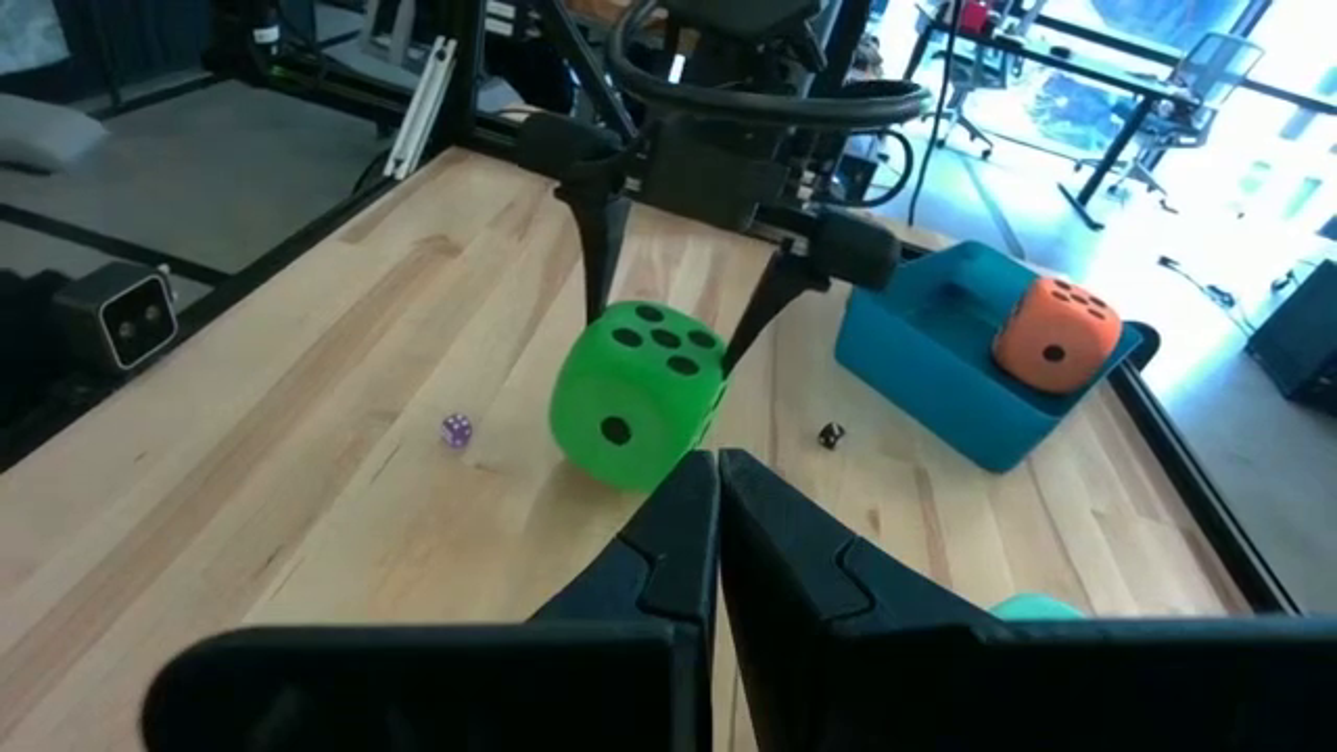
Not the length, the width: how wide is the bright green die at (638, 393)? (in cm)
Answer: I'd say 8.0 cm.
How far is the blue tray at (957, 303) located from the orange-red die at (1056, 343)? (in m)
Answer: Around 0.145 m, point to point.
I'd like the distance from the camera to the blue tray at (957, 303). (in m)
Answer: I'd estimate 0.729 m.
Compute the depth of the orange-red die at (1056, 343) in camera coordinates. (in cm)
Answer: Roughly 59.6 cm from the viewpoint.
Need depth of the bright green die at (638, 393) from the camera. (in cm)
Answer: The depth is 34.0 cm.
